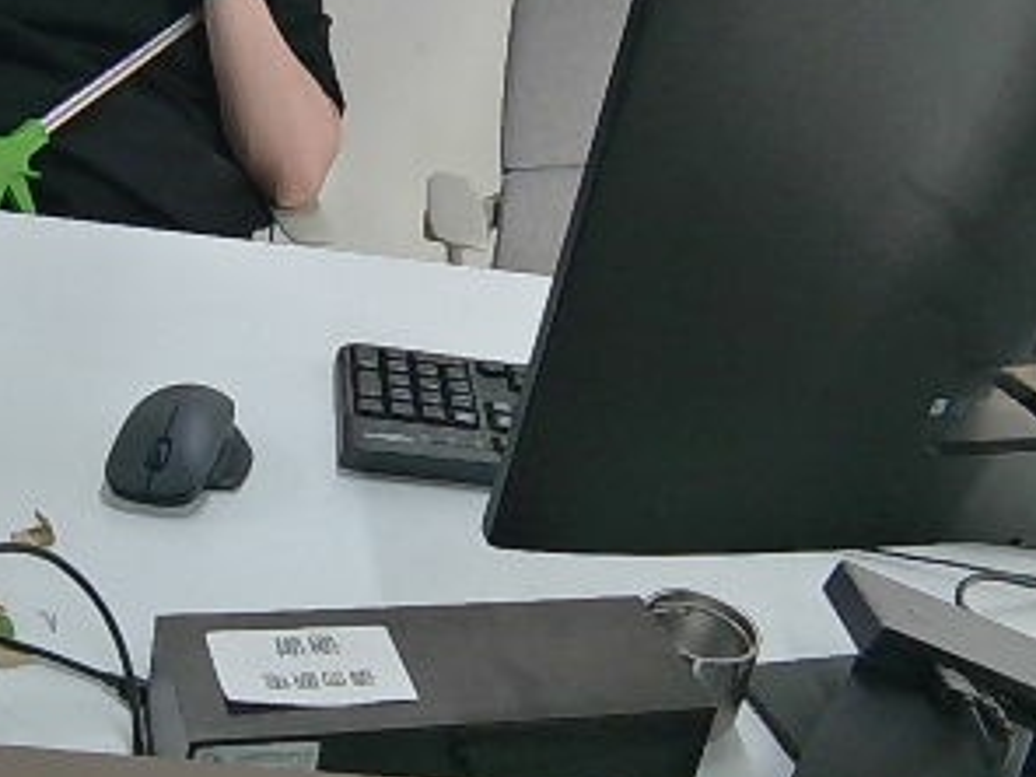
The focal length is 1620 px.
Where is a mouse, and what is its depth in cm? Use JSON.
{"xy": [180, 446], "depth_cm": 87.6}
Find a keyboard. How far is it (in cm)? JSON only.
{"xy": [414, 414], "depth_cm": 96.6}
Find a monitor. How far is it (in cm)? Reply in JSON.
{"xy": [981, 19], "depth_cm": 55.3}
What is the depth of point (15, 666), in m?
0.74
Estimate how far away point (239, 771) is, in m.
0.55
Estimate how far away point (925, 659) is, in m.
0.75
